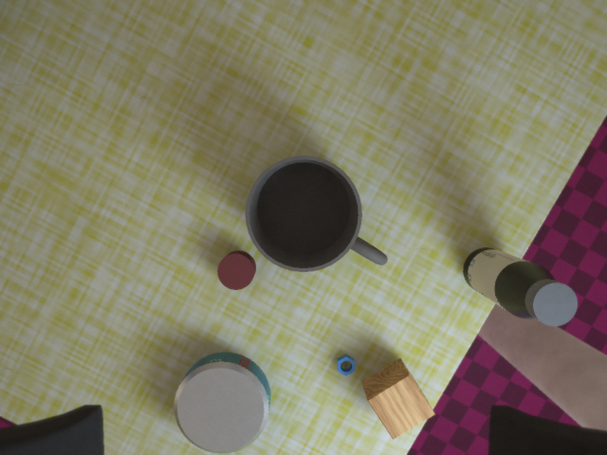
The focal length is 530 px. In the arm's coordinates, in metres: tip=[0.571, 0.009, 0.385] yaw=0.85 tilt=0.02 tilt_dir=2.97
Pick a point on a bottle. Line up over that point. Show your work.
Bottle: pixel (520, 286)
Where the gripper would land: (301, 245)
Gap right in the picture ≈ 0.158 m
Gap up in the picture ≈ -0.014 m
Picture right, in the arm's axes = (cos(yaw), sin(yaw)) = (cos(0.85), sin(0.85)) = (0.660, 0.751)
Picture up, in the arm's axes = (-sin(yaw), cos(yaw)) = (-0.751, 0.660)
Move = gap right × picture right + gap up × picture up = 0.158 × (0.660, 0.751) + (-0.014) × (-0.751, 0.660) = (0.115, 0.109) m
New position = tip + move = (0.571, 0.009) + (0.115, 0.109) = (0.686, 0.118) m
Length of the move = √(0.115² + 0.109²) = 0.158 m
Lined up before the move (within 0.02 m)? 0.158 ≥ 0.02, so no
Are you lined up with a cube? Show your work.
Cube: pixel (396, 398)
Where the gripper would land: (301, 245)
Gap right in the picture ≈ 0.085 m
Gap up in the picture ≈ -0.128 m
Picture right, in the arm's axes = (cos(yaw), sin(yaw)) = (cos(0.85), sin(0.85)) = (0.660, 0.751)
Picture up, in the arm's axes = (-sin(yaw), cos(yaw)) = (-0.751, 0.660)
Move = gap right × picture right + gap up × picture up = 0.085 × (0.660, 0.751) + (-0.128) × (-0.751, 0.660) = (0.152, -0.021) m
New position = tip + move = (0.571, 0.009) + (0.152, -0.021) = (0.723, -0.012) m
Length of the move = √(0.152² + (-0.021)²) = 0.153 m
Lined up (within 0.02 m)? 0.153 ≥ 0.02, so no
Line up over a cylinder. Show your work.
Cylinder: pixel (236, 270)
Where the gripper would land: (301, 245)
Gap right in the picture ≈ -0.057 m
Gap up in the picture ≈ -0.021 m
Picture right, in the arm's axes = (cos(yaw), sin(yaw)) = (cos(0.85), sin(0.85)) = (0.660, 0.751)
Picture up, in the arm's axes = (-sin(yaw), cos(yaw)) = (-0.751, 0.660)
Move = gap right × picture right + gap up × picture up = -0.057 × (0.660, 0.751) + (-0.021) × (-0.751, 0.660) = (-0.022, -0.057) m
New position = tip + move = (0.571, 0.009) + (-0.022, -0.057) = (0.549, -0.048) m
Length of the move = √((-0.022)² + (-0.057)²) = 0.061 m
Lined up before the move (within 0.02 m)? 0.061 ≥ 0.02, so no
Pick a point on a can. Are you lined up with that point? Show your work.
Can: pixel (223, 403)
Where the gripper would land: (301, 245)
Gap right in the picture ≈ -0.067 m
Gap up in the picture ≈ -0.137 m
Picture right, in the arm's axes = (cos(yaw), sin(yaw)) = (cos(0.85), sin(0.85)) = (0.660, 0.751)
Picture up, in the arm's axes = (-sin(yaw), cos(yaw)) = (-0.751, 0.660)
Move = gap right × picture right + gap up × picture up = -0.067 × (0.660, 0.751) + (-0.137) × (-0.751, 0.660) = (0.059, -0.141) m
New position = tip + move = (0.571, 0.009) + (0.059, -0.141) = (0.630, -0.132) m
Length of the move = √(0.059² + (-0.141)²) = 0.153 m
Lined up (within 0.02 m)? 0.153 ≥ 0.02, so no
